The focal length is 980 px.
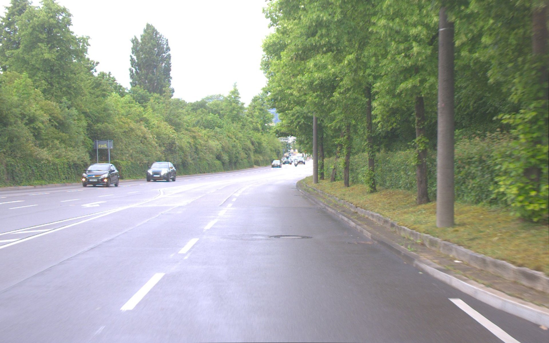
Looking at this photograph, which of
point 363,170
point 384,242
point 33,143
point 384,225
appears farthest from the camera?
point 33,143

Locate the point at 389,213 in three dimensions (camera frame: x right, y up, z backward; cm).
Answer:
(267, -104, -2246)

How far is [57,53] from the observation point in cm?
7121

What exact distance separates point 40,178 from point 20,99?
201 inches

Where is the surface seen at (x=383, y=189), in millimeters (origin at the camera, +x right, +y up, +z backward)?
(3792, -714, -33466)

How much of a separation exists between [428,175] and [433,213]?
128 inches

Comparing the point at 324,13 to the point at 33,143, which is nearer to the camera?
the point at 324,13

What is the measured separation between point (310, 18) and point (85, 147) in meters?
46.9

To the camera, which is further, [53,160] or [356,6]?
[53,160]

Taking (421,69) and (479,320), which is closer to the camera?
(479,320)

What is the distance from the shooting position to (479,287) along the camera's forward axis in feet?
35.0

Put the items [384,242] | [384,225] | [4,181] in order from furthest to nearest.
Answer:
[4,181], [384,225], [384,242]

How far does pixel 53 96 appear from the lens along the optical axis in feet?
205

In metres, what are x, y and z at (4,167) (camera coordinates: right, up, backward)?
(-13.80, 0.00, -50.47)

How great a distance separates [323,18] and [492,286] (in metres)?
12.6

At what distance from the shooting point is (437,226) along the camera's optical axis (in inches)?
671

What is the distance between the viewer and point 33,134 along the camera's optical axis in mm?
55276

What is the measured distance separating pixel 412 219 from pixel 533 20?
5.17 m

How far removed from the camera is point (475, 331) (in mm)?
8637

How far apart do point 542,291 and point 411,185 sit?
64.2 feet

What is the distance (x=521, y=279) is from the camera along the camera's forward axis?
35.2ft

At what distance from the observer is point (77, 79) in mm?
74283

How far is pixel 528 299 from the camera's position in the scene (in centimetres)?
954
